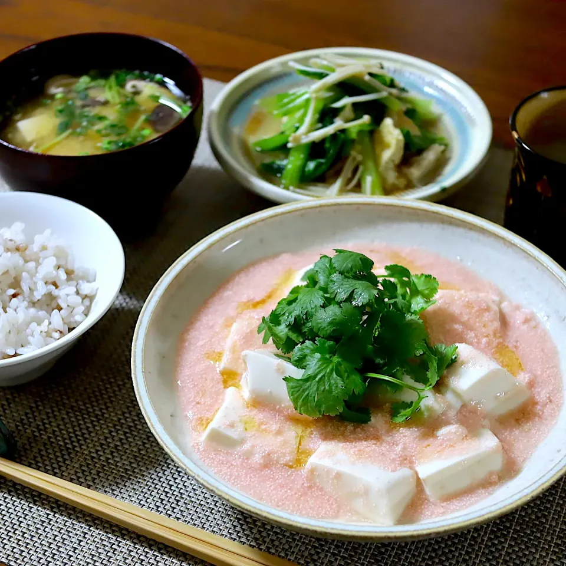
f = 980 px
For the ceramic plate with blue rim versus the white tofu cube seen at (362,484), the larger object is the ceramic plate with blue rim.
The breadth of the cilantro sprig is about 9cm.
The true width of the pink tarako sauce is 18cm.
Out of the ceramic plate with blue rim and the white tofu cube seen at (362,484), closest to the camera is the white tofu cube.
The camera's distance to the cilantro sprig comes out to 44cm.
